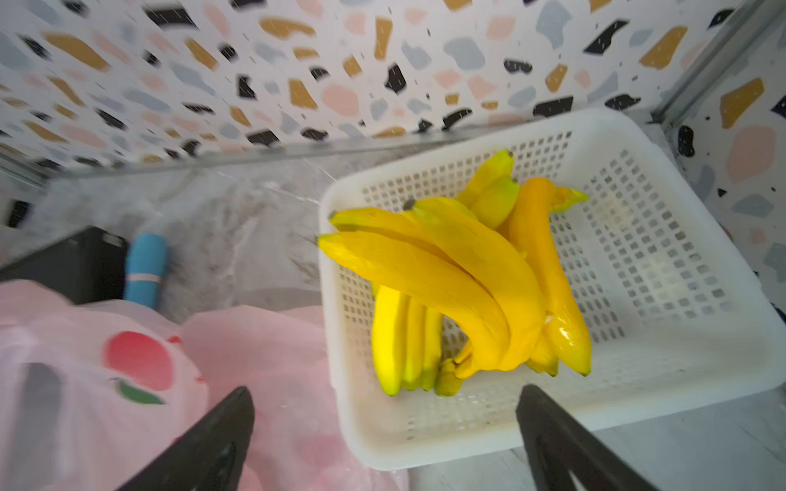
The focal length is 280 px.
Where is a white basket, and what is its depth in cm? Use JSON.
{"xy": [689, 331], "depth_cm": 24.0}
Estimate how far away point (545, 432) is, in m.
0.080
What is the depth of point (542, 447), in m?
0.083
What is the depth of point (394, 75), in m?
0.395
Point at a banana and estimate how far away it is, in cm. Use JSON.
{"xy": [389, 329], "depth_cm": 26.0}
